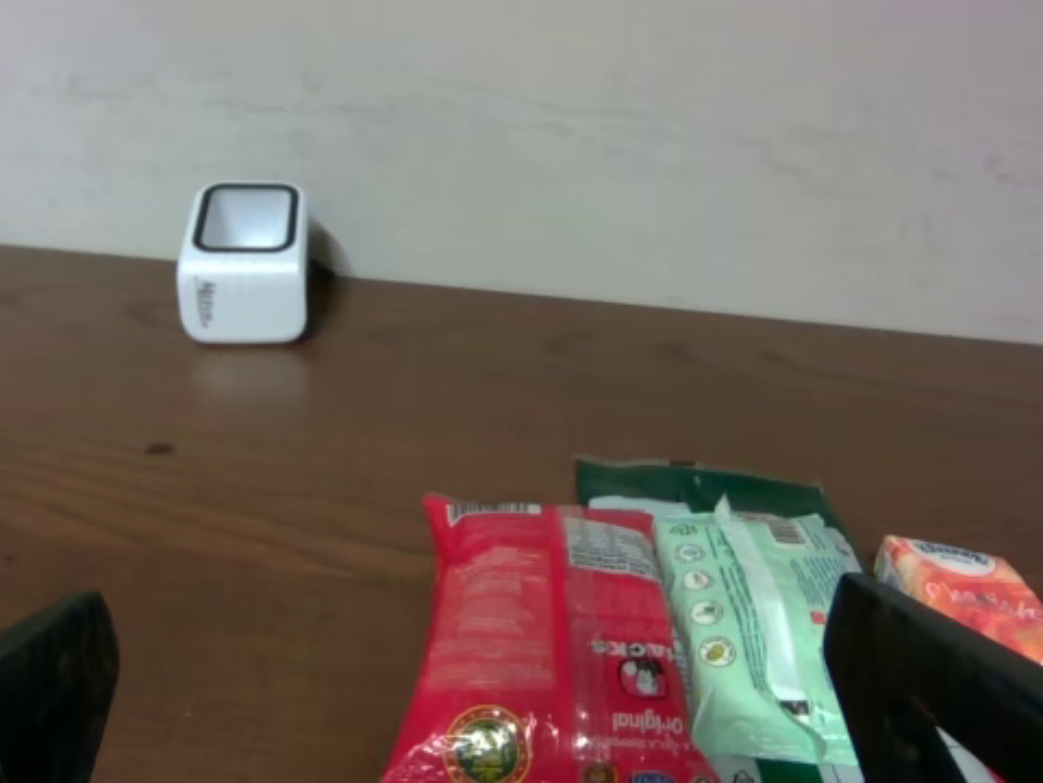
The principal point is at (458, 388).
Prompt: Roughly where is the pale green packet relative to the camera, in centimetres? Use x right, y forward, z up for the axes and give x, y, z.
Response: (10.9, 27.0, -8.9)

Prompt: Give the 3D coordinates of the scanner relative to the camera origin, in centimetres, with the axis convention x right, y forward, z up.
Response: (-14.8, 48.2, 8.8)

